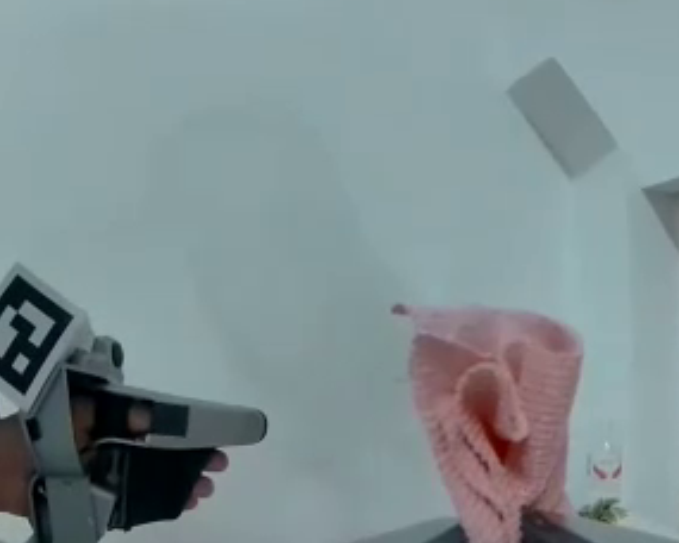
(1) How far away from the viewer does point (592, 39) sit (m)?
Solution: 0.564 meters.
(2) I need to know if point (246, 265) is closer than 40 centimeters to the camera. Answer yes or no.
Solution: No.
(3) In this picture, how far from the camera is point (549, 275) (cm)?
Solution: 63.1 centimeters.
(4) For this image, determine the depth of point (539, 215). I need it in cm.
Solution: 64.8 centimeters.
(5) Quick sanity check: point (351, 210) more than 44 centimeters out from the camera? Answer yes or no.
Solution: Yes.
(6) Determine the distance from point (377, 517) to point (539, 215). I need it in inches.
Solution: 25.2 inches.
